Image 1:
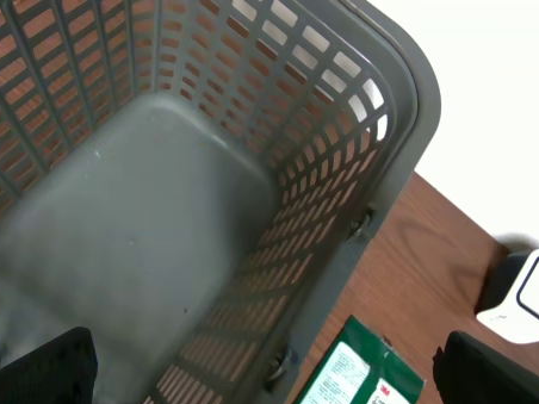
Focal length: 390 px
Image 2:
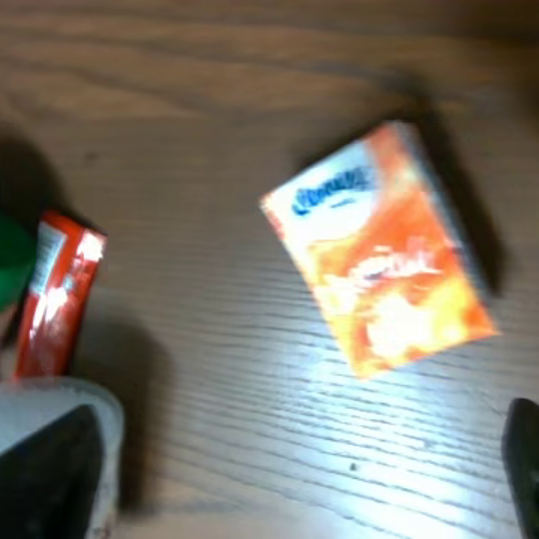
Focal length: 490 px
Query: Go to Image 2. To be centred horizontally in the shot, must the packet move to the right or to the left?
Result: Left
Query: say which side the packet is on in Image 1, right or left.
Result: Right
